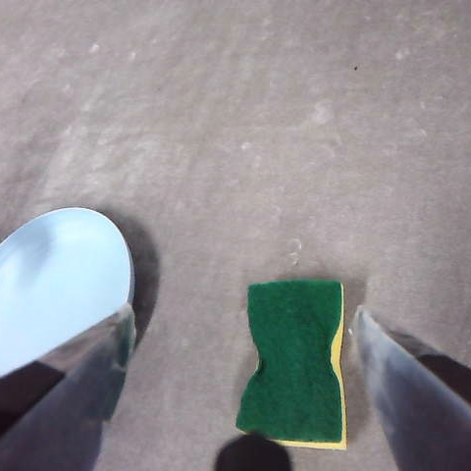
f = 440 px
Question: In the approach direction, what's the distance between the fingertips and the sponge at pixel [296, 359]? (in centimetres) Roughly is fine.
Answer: 12 centimetres

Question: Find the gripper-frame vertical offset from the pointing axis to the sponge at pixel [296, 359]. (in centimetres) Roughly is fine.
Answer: down: 10 centimetres

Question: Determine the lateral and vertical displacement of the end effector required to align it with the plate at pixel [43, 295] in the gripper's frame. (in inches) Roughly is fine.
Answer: left: 8 inches, down: 5 inches

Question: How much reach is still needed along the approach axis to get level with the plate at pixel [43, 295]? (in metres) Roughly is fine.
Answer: 0.27 metres

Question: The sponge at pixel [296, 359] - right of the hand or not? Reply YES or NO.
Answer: YES

